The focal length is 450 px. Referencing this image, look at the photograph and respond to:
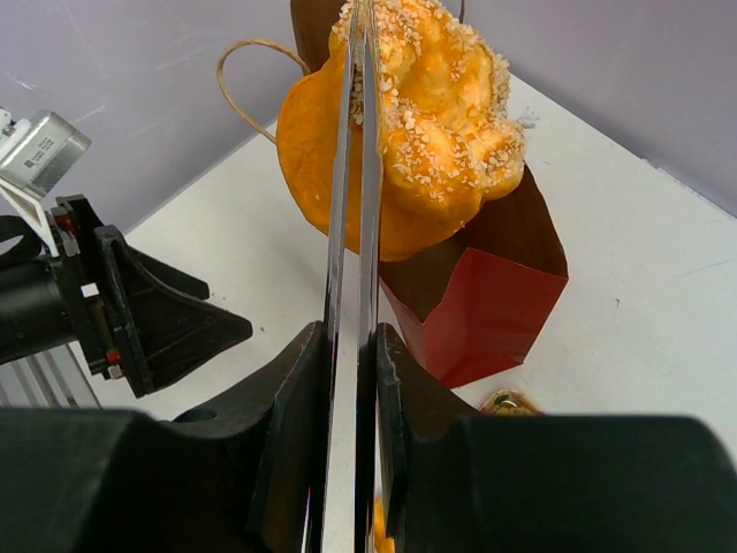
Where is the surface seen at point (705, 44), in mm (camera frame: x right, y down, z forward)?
(321, -227, 426)

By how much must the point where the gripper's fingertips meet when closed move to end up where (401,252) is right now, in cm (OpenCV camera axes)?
(2.2, -3.1, 6.9)

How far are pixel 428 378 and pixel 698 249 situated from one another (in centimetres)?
54.8

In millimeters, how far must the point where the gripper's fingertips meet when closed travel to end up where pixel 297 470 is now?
69

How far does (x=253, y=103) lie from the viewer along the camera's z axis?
0.68m

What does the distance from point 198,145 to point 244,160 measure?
78 millimetres

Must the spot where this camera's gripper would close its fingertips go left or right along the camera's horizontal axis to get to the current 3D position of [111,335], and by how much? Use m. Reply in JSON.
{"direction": "left", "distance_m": 0.146}

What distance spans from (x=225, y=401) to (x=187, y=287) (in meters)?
0.31

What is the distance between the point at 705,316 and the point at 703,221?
4.60 inches

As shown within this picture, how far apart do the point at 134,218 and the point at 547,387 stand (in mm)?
609

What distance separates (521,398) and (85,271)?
1.304 feet

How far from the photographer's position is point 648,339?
1.567 ft

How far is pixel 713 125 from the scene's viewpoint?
47.1cm

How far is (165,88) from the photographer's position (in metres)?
0.58

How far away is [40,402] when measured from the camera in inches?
22.21

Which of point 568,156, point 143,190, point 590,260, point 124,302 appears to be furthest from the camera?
point 143,190

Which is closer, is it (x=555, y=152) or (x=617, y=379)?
(x=617, y=379)

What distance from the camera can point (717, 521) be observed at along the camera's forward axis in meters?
0.03

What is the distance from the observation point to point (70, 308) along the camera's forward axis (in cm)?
25.0

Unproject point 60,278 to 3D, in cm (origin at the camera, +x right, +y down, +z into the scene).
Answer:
(-16.8, -0.3, 24.3)

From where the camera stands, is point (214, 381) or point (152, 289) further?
point (214, 381)

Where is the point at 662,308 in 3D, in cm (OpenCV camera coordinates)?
(32.1, 2.7, 48.7)

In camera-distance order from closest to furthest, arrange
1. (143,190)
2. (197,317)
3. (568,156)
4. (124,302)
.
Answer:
1. (124,302)
2. (197,317)
3. (568,156)
4. (143,190)

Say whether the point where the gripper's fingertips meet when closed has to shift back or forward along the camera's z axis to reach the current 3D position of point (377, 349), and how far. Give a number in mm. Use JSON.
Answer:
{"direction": "back", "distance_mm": 30}

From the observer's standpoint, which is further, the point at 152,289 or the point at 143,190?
the point at 143,190

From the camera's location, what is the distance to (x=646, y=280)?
501mm

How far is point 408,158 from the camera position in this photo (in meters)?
0.18
